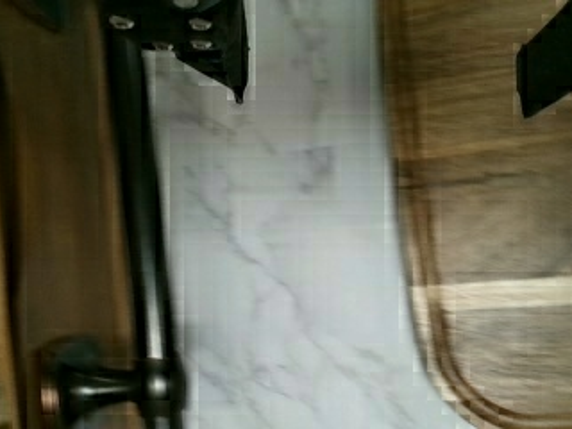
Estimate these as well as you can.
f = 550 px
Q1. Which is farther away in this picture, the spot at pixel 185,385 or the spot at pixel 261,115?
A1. The spot at pixel 261,115.

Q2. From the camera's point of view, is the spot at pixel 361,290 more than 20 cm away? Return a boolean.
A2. True

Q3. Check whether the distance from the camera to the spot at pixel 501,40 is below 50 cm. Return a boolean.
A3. True

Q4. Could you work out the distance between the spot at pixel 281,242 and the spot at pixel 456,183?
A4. 11.0 cm.

